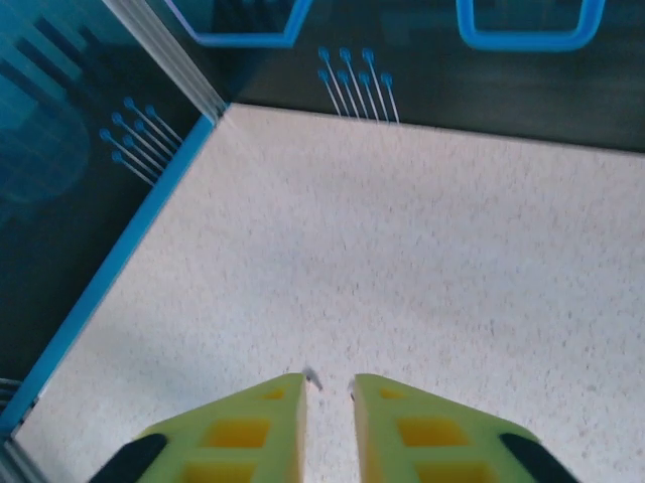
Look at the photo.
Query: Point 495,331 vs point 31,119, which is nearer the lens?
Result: point 495,331
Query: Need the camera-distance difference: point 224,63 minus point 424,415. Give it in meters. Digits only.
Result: 0.644
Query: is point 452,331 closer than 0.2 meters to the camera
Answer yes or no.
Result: No.
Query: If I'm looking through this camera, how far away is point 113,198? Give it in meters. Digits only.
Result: 0.742
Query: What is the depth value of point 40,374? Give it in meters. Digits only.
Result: 0.687
